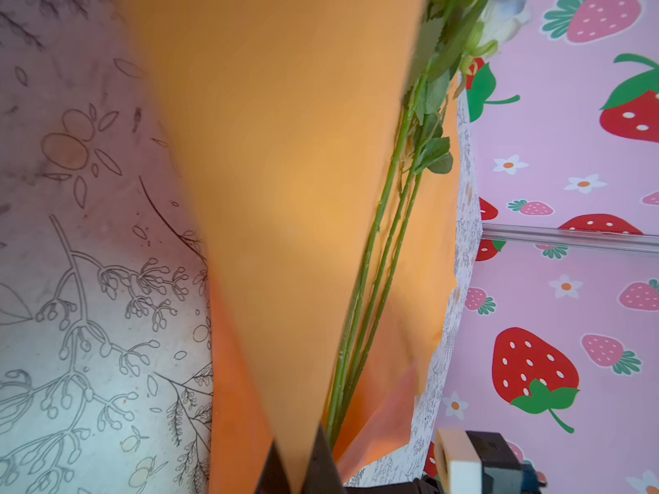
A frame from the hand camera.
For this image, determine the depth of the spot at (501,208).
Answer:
79.2 cm
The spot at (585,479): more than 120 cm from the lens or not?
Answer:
no
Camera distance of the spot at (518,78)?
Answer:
48.0 cm
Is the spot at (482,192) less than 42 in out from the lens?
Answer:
yes
